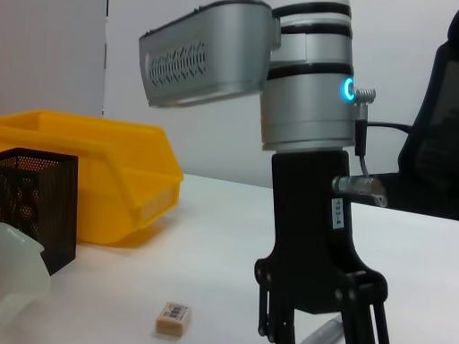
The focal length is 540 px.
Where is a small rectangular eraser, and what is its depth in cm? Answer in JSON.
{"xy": [173, 319], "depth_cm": 43.6}
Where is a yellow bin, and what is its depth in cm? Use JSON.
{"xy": [125, 146], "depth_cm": 69.4}
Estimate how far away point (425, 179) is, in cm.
218.8
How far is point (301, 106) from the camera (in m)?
0.29
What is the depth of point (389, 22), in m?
2.42
